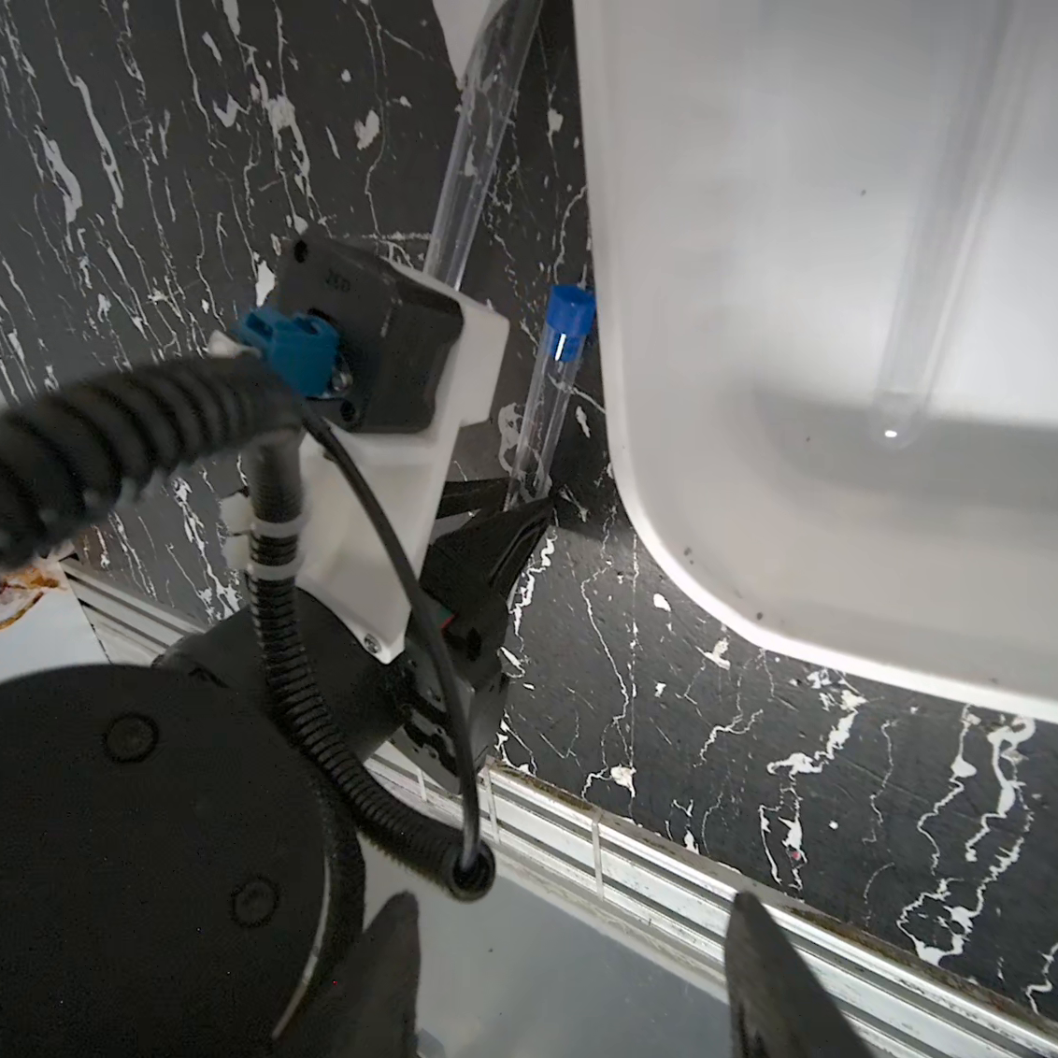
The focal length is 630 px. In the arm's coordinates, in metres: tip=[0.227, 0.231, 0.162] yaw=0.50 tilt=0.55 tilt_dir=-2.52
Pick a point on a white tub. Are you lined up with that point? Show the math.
White tub: pixel (673, 544)
Going straight down, the gripper lands at: (759, 621)
Offset right in the image ≈ -0.025 m
Offset up in the image ≈ 0.014 m
Image right, in the arm's axes = (cos(yaw), sin(yaw)) = (cos(0.50), sin(0.50)) = (0.878, 0.479)
Image up, in the arm's axes = (-sin(yaw), cos(yaw)) = (-0.479, 0.878)
Move = offset right × image right + offset up × image up = -0.025 × (0.878, 0.479) + 0.014 × (-0.479, 0.878) = (-0.029, 0.000) m
New position = tip + move = (0.227, 0.231) + (-0.029, 0.000) = (0.198, 0.231) m
Distance to move = √((-0.029)² + 0.000²) = 0.029 m
Lined up (within 0.02 m)? 0.029 ≥ 0.02, so no
